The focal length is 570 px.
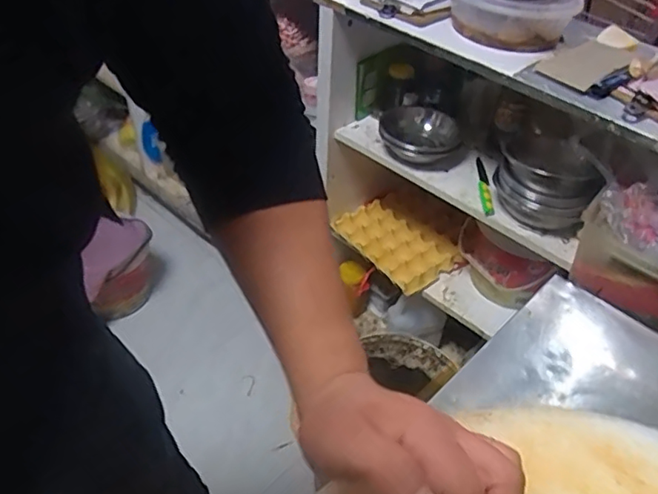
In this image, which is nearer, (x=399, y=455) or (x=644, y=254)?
(x=399, y=455)

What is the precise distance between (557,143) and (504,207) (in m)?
0.148

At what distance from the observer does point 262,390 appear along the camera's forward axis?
57.64 inches

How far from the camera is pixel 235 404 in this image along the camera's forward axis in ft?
4.799

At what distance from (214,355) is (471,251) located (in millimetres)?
735

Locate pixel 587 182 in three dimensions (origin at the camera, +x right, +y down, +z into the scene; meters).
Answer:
(0.425, -0.107, 0.890)

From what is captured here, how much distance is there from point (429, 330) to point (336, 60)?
2.170ft

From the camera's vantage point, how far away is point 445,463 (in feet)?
0.955

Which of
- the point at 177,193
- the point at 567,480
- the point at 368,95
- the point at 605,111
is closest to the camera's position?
the point at 567,480

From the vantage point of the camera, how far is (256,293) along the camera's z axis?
0.403 m

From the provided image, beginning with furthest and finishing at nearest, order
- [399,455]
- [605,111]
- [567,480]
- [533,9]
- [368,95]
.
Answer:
[368,95] > [533,9] > [605,111] > [567,480] > [399,455]

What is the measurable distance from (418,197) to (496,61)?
0.617m

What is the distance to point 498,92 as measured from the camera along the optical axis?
3.785 feet

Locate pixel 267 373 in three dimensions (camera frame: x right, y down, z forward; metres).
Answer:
(-0.155, 0.322, 1.478)

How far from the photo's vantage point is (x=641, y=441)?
406 millimetres

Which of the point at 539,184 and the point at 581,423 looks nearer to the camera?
the point at 581,423

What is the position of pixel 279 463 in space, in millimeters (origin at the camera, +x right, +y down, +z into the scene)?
(-113, 511, 1363)

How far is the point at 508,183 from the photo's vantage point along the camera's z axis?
0.977 metres

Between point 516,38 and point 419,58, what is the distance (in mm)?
378

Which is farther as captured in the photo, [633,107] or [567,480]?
[633,107]

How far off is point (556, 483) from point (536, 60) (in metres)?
0.687

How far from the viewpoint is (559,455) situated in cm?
40.0

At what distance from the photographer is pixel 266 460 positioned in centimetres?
137.1
